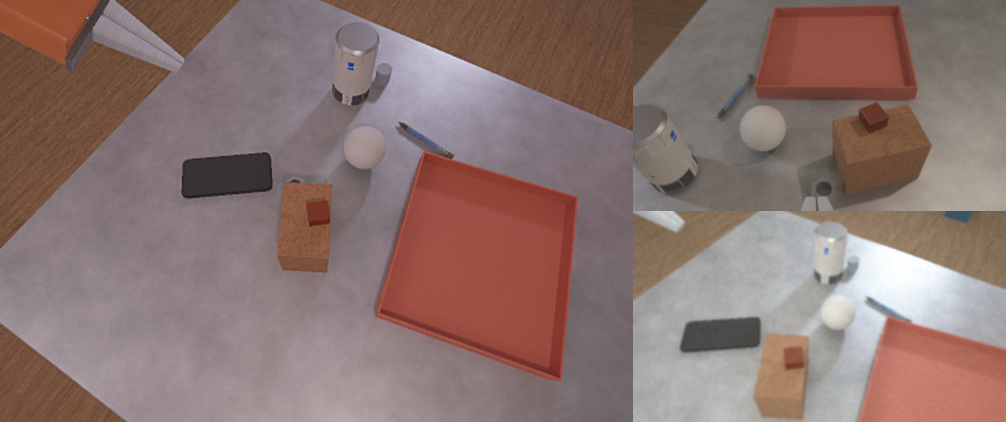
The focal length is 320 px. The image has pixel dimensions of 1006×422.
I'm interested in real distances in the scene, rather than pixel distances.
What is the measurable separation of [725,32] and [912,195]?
0.494 meters

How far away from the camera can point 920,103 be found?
0.524 meters

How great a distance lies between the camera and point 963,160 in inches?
17.85

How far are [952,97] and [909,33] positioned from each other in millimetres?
178

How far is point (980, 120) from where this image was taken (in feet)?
1.631

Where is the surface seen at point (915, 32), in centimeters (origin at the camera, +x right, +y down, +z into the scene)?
(19.3, -14.7, 64.3)

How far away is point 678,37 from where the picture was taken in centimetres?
66.7

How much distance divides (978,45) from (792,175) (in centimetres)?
43.5

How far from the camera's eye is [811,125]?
0.503 meters

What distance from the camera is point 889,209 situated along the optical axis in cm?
41.2

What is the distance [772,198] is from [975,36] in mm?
496

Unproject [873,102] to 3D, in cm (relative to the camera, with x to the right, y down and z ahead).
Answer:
(8.9, -0.5, 52.9)

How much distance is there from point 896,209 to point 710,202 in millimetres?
247

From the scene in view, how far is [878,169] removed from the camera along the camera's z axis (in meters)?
0.390

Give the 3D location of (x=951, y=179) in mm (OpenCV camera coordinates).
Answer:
(178, 100, 436)

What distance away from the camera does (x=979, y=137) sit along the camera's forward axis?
47.7 cm

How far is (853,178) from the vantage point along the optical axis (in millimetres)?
392
